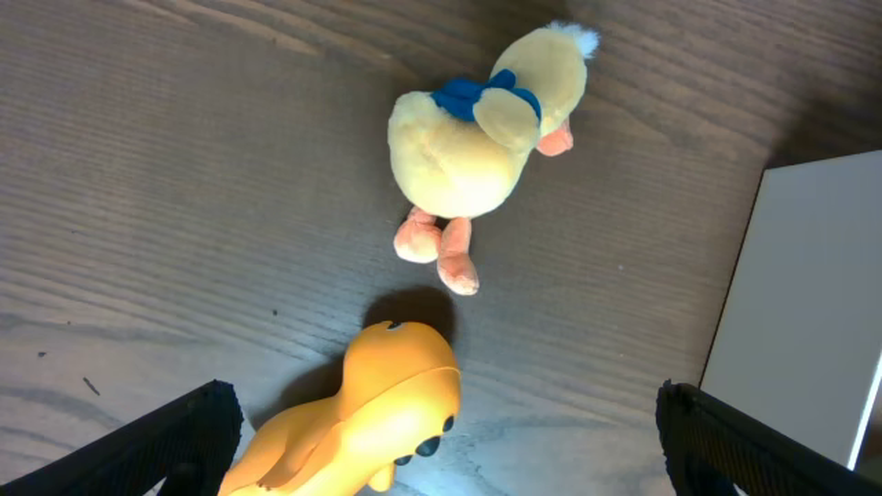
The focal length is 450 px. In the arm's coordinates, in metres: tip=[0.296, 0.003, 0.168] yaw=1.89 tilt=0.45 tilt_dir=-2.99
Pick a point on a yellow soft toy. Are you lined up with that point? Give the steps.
Yellow soft toy: at (470, 128)
Going straight down, the gripper lands at: (419, 300)
Error right in the image ≈ 0.021 m
Error up in the image ≈ 0.088 m
Image right, in the arm's axes = (cos(yaw), sin(yaw)) = (cos(1.89), sin(1.89)) = (-0.314, 0.949)
Image up, in the arm's axes = (-sin(yaw), cos(yaw)) = (-0.949, -0.314)
Move = error right · image right + error up · image up = 0.021 · (-0.314, 0.949) + 0.088 · (-0.949, -0.314) = (-0.090, -0.008) m
New position = tip + move = (0.296, 0.003) + (-0.090, -0.008) = (0.206, -0.005) m
Distance to move = √((-0.090)² + (-0.008)²) = 0.090 m
Lined up (within 0.02 m)? 0.090 ≥ 0.02, so no
